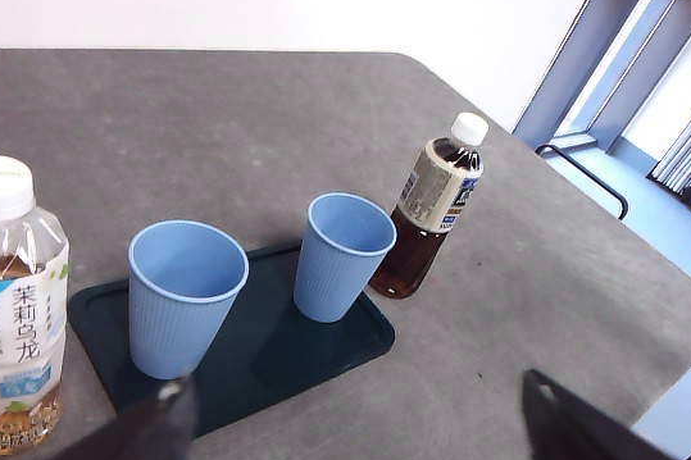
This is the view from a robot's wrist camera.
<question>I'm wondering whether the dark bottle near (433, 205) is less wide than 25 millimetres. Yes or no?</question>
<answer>no</answer>
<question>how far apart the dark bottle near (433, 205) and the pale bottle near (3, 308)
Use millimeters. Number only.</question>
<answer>367</answer>
